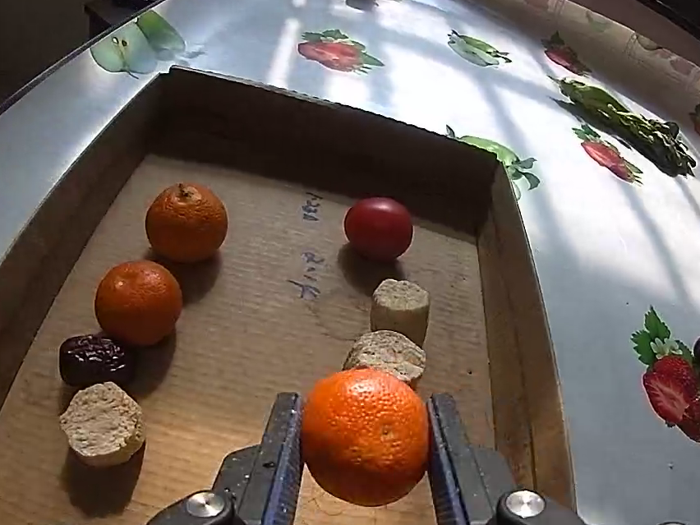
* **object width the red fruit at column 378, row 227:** 3.3 cm.
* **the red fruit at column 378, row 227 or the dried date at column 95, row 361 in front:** The dried date.
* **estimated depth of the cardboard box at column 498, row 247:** 25.7 cm.
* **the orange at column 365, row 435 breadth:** 2.8 cm.
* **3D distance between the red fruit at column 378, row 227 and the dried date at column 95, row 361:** 13.5 cm.
